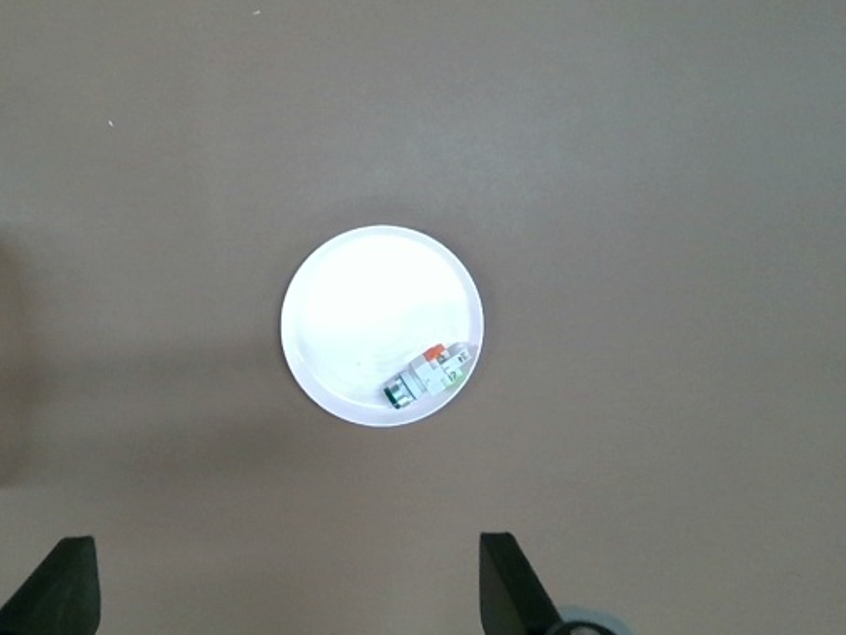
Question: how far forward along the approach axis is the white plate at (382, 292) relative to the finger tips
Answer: 44.4 cm.

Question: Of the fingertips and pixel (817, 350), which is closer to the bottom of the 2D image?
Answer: The fingertips.

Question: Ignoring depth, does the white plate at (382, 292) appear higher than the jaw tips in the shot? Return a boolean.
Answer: True.

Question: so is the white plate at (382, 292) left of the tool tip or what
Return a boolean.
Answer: False

